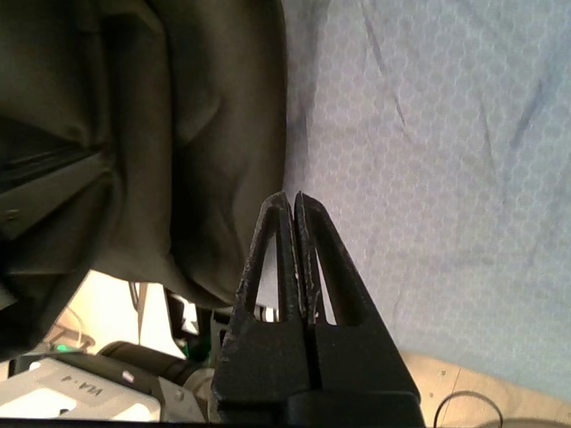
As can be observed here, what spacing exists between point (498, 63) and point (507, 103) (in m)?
0.020

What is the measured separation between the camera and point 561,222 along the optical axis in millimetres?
207

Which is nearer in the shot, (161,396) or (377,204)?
(377,204)

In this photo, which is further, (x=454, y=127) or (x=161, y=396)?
(x=161, y=396)

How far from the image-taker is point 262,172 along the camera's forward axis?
22.8cm

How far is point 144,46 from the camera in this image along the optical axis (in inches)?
7.99

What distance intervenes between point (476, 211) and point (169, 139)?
0.182 meters

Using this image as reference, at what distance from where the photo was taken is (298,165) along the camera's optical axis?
9.58 inches

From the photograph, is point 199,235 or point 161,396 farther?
point 161,396

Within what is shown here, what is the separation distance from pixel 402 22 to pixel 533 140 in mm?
87

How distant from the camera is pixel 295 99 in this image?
227mm

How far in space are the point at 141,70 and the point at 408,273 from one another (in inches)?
7.90

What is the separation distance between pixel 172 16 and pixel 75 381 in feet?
1.443

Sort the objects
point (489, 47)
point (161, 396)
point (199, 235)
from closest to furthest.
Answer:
point (489, 47) → point (199, 235) → point (161, 396)

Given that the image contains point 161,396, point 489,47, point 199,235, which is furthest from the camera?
point 161,396

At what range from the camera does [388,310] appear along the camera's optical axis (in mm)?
267

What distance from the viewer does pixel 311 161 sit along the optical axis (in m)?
0.239

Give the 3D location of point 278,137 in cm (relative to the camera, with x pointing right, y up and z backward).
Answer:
(-0.5, 4.4, -22.2)

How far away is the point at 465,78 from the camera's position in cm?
19.5

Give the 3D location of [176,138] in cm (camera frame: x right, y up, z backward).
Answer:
(-6.9, 4.8, -23.8)

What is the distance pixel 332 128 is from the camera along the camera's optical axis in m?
0.226

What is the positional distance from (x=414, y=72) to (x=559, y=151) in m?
0.079

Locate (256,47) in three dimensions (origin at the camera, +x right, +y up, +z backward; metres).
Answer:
(-0.015, 0.085, -0.195)
